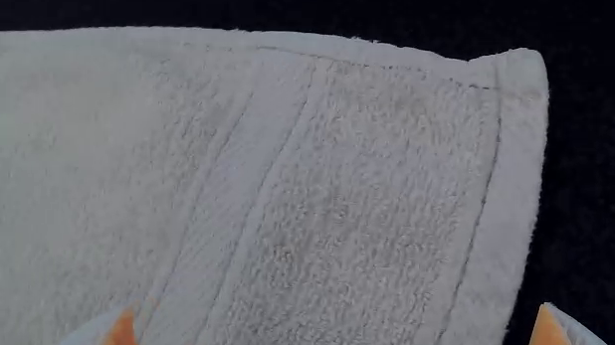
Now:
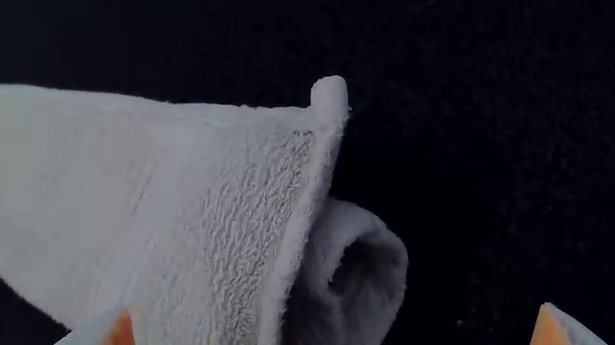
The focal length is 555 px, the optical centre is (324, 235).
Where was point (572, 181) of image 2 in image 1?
out of view
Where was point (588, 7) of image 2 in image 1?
out of view
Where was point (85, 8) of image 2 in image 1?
out of view
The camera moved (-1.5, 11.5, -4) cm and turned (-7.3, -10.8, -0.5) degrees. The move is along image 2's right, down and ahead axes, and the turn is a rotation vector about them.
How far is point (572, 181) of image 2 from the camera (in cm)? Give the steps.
Match in image 1: out of view, so can't triangulate
Depth: about 13.3 cm
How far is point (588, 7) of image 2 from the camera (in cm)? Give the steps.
Match in image 1: out of view, so can't triangulate
Depth: about 13.6 cm
